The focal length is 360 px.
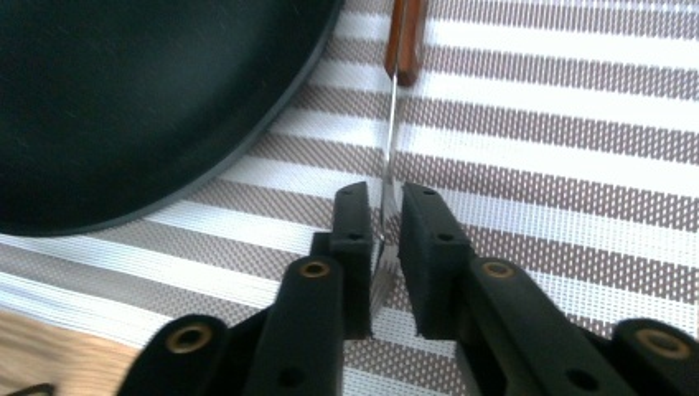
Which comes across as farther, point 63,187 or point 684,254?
point 63,187

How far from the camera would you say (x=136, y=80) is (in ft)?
0.498

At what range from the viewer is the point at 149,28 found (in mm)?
156

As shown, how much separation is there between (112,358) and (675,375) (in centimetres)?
17.0

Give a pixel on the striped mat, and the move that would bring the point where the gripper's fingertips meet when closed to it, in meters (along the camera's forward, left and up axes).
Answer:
[562,165], offset (0.013, -0.066, 0.018)

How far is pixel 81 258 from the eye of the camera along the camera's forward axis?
151 millimetres

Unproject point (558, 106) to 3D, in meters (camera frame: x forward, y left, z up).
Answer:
(0.129, -0.076, 0.033)

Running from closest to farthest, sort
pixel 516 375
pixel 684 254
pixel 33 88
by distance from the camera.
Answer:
pixel 516 375
pixel 684 254
pixel 33 88

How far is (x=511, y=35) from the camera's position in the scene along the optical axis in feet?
0.447

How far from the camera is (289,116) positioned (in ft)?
0.479

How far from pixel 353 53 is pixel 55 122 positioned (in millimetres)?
131

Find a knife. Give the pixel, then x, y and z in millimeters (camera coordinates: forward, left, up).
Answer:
[393, 108], at (131, -16, 33)

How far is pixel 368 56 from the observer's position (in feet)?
0.474

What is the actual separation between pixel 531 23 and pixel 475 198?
7.1 centimetres

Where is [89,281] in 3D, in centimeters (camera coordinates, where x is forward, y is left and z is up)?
(14.8, 10.8, -3.5)

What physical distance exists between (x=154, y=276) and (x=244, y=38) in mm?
103

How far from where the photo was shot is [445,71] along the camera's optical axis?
0.453ft

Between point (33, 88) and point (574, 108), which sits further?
point (33, 88)

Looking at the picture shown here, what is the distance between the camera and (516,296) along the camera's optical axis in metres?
0.061
